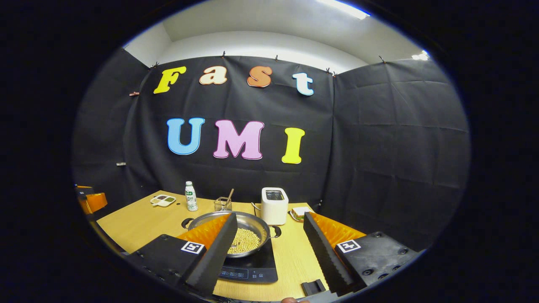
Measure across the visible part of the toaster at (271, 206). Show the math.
Physical span ≈ 12.4 cm
Opposite edges: (261, 206), (288, 207)
Apparent span = √((288 − 261)² + (207 − 206)²) = 27 px
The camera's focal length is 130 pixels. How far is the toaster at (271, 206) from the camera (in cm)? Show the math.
Distance from the camera = focal length × physical span / apparent span = 130 × 12.4 / 27 = 59.7 cm
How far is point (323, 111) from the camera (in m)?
1.119
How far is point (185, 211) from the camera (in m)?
0.609
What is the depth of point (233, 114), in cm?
97.0
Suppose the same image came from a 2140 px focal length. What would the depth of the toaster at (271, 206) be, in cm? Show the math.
Distance from the camera = focal length × physical span / apparent span = 2140 × 12.4 / 27 = 982.8 cm
